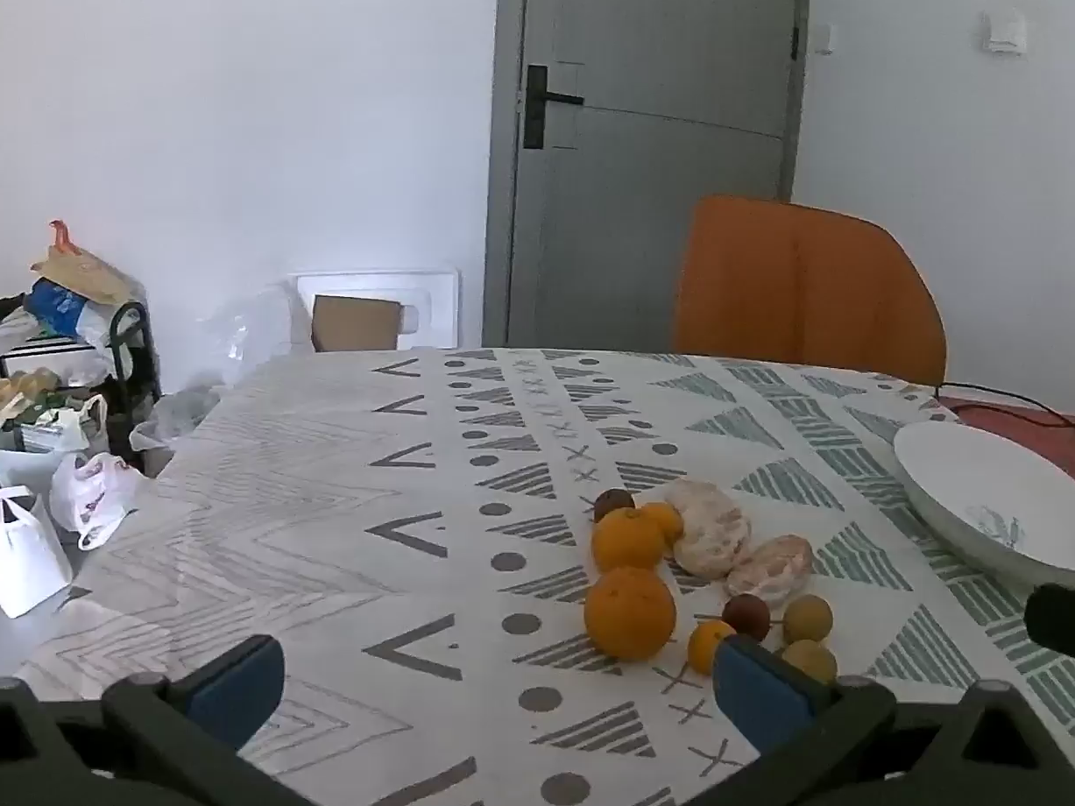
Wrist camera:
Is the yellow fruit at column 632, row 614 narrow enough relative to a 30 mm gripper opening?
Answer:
No
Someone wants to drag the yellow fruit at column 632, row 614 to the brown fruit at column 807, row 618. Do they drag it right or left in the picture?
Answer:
Right
